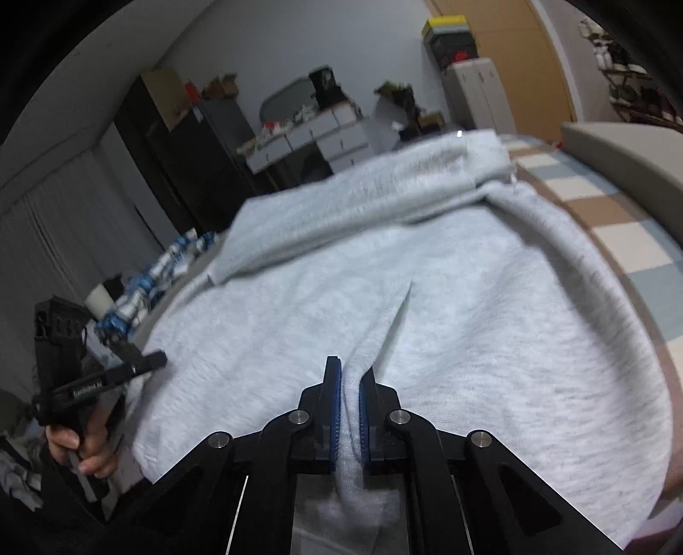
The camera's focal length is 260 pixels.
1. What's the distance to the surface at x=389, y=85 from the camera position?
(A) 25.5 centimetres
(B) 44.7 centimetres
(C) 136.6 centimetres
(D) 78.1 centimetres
(C)
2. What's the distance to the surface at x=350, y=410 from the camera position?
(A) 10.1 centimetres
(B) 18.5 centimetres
(A)
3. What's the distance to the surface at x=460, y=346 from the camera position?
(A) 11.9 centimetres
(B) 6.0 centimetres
(A)
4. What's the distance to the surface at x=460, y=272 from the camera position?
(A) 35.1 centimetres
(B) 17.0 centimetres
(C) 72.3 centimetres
(B)
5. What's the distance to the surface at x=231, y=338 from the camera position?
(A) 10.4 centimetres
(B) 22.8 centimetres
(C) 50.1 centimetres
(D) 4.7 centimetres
(B)
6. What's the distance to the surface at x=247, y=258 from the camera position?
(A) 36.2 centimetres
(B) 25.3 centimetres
(A)
